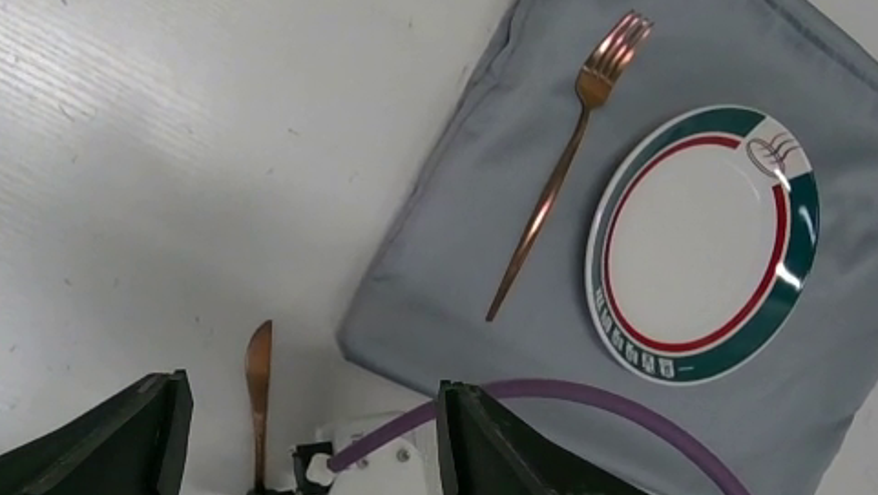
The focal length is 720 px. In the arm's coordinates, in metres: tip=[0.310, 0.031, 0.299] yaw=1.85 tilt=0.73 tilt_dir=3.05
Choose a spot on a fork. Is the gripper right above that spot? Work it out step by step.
Fork: pixel (603, 68)
Going straight down, the gripper lands at: (177, 241)
Offset right in the picture ≈ 0.274 m
Offset up in the picture ≈ 0.108 m
Picture right, in the arm's axes = (cos(yaw), sin(yaw)) = (cos(1.85), sin(1.85)) = (-0.276, 0.961)
Picture up, in the arm's axes = (-sin(yaw), cos(yaw)) = (-0.961, -0.276)
Move = offset right · picture right + offset up · picture up = 0.274 · (-0.276, 0.961) + 0.108 · (-0.961, -0.276) = (-0.179, 0.234) m
Target = tip + move = (0.310, 0.031) + (-0.179, 0.234) = (0.131, 0.265) m
Length of the move = √((-0.179)² + 0.234²) = 0.295 m
Lined up (within 0.02 m)? 0.295 ≥ 0.02, so no
